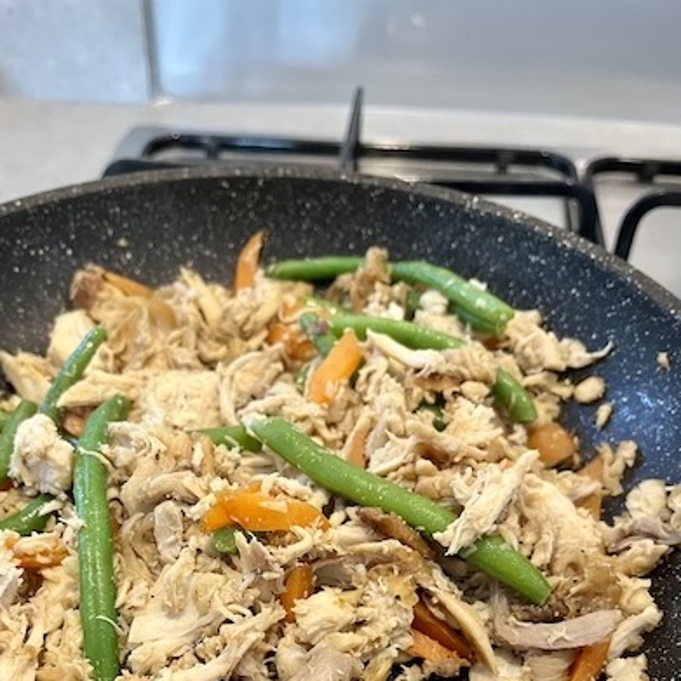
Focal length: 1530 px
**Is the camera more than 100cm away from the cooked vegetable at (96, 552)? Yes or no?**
no

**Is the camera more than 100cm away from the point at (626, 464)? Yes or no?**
no

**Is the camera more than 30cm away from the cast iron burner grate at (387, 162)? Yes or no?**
yes

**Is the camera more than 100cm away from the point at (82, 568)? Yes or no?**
no

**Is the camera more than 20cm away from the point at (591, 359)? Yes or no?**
yes

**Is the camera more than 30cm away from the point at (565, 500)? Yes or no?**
yes

